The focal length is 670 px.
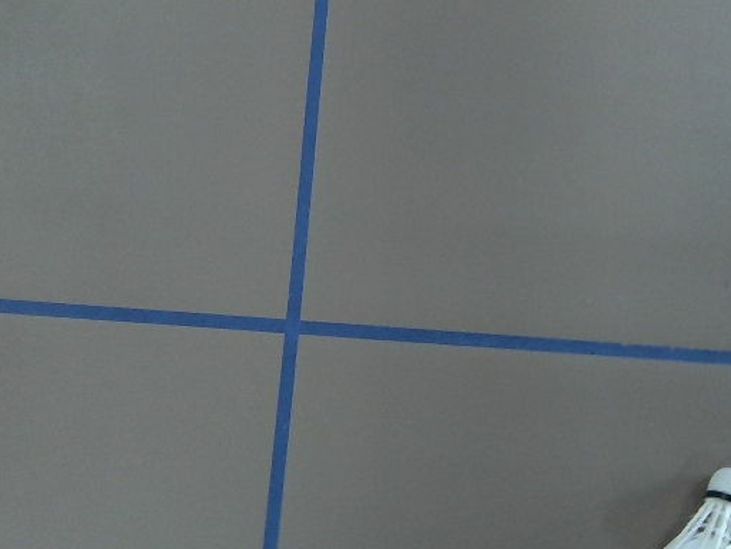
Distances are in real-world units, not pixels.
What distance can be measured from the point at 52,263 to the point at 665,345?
1.450 ft

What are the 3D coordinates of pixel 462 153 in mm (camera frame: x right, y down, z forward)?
(71, -89, 494)

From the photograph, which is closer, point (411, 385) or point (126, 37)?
point (411, 385)

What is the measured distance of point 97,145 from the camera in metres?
0.499

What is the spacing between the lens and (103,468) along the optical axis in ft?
1.530

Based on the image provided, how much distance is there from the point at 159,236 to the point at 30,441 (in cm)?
16.7

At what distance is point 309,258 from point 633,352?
23.9 cm

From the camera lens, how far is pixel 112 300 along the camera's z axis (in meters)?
0.483

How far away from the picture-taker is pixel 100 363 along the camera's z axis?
477 mm

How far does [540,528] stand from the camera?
1.497 ft

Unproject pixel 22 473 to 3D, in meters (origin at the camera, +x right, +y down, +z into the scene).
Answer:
(-0.237, 0.138, 0.467)

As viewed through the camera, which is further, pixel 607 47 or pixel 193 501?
pixel 607 47

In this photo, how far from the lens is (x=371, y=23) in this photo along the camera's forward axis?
50.9cm

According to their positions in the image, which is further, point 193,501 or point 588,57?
point 588,57

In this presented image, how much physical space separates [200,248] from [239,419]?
12.5cm

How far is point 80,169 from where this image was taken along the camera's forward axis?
1.630 ft

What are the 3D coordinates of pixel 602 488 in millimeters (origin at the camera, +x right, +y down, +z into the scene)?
(164, 148, 459)

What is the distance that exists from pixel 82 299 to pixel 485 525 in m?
0.325

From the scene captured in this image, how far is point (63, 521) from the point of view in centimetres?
46.2

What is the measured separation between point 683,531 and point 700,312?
0.151 meters

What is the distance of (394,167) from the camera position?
493mm
